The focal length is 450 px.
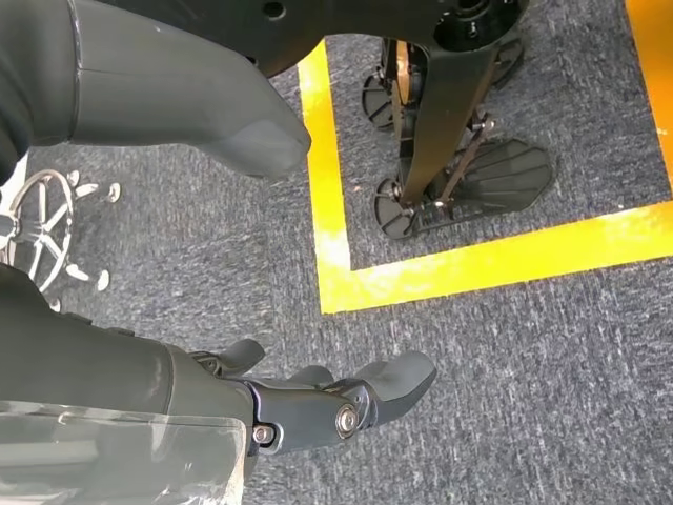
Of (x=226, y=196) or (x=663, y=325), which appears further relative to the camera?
(x=226, y=196)

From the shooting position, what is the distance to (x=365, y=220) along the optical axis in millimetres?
822

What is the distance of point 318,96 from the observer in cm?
92.9

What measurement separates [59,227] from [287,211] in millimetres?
845

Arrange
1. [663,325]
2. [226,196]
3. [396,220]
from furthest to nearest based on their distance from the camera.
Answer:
1. [226,196]
2. [396,220]
3. [663,325]

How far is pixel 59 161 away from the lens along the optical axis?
1.434 metres

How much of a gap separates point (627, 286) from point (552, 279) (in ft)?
0.285

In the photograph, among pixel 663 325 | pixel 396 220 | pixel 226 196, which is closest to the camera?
pixel 663 325

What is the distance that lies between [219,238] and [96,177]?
570mm

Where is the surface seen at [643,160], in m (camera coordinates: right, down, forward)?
(0.403, -0.121, 0.620)

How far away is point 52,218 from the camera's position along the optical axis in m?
1.342

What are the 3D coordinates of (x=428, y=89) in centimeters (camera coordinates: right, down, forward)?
(7.9, -14.1, 40.0)

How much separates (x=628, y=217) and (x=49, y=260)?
1.446 metres

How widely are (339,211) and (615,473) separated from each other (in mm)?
564

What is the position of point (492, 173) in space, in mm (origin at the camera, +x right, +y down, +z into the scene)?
(233, -119, 696)

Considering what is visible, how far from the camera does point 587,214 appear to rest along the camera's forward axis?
2.103 feet

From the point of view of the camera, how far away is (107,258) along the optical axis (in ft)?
3.985

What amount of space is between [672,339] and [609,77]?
0.362 m

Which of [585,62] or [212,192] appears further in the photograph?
[212,192]

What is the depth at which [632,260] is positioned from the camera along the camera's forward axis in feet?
1.990

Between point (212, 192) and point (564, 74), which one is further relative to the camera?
point (212, 192)

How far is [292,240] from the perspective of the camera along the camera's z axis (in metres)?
0.902

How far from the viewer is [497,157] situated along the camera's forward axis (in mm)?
698
